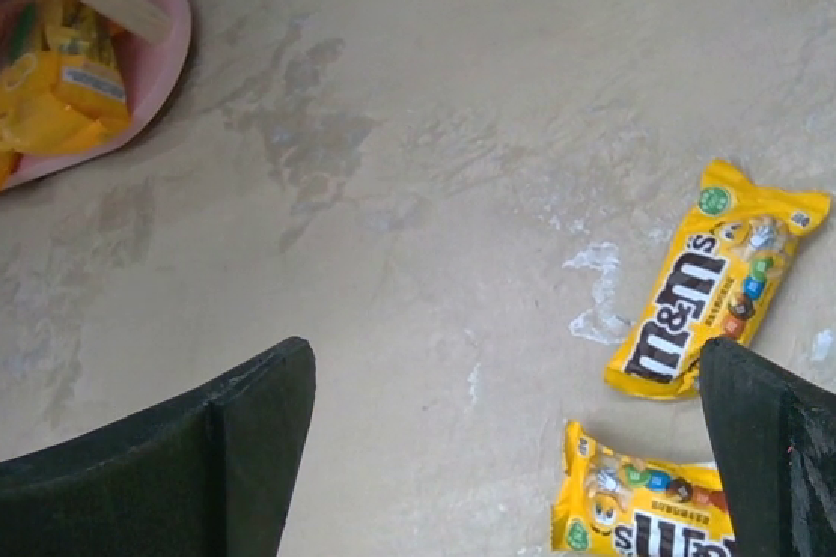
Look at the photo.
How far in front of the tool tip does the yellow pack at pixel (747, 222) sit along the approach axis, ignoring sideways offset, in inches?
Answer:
~5.7 in
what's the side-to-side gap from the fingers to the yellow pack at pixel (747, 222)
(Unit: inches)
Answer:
4.6 in right
